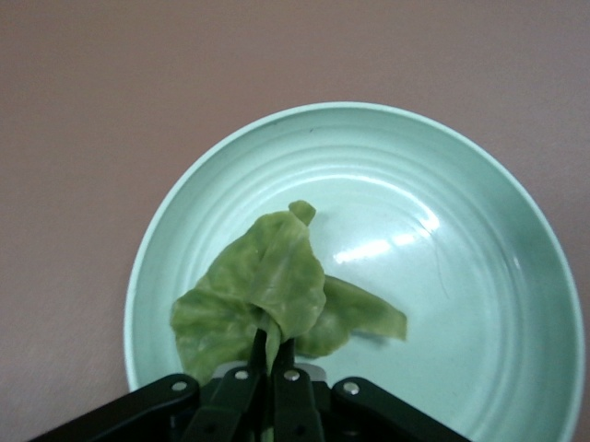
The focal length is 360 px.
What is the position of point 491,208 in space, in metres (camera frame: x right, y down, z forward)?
(0.105, -0.009, 0.192)

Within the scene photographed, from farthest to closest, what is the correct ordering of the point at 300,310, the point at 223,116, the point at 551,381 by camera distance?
the point at 223,116 → the point at 551,381 → the point at 300,310

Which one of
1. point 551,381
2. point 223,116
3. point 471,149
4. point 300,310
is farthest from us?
point 223,116

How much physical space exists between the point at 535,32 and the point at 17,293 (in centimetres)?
37.2

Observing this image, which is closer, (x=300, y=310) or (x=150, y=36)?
(x=300, y=310)

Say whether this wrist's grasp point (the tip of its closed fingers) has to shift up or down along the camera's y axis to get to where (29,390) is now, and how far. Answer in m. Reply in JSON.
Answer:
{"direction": "down", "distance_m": 0.026}

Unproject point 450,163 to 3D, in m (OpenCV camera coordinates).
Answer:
(0.084, -0.034, 0.196)

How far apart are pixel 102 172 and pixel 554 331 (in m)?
0.266

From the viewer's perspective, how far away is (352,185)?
0.664 feet

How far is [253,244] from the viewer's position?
6.33 inches

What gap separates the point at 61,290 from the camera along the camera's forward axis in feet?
0.659

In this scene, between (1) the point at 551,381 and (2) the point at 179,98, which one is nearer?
(1) the point at 551,381

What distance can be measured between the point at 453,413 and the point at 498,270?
0.077 meters

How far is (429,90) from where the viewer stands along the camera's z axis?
23.4 centimetres

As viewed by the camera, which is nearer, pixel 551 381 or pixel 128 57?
pixel 551 381

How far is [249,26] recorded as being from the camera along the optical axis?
0.250 metres

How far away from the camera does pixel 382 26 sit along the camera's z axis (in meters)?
0.247

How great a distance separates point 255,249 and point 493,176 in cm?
13.4

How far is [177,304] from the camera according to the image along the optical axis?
159 mm

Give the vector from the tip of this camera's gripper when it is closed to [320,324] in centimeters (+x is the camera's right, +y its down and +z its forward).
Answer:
(2.1, -1.6, 0.2)

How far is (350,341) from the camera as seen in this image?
0.582 feet

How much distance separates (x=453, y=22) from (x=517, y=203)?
0.144 metres

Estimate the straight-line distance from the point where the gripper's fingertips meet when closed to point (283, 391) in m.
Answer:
0.060

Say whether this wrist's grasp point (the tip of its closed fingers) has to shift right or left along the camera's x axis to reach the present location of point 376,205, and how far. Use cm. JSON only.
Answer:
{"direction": "right", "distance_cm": 5.5}

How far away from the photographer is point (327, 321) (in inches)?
6.59

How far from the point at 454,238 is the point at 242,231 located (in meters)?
0.116

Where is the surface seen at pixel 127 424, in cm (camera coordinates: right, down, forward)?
(-4.5, 5.3, 9.4)
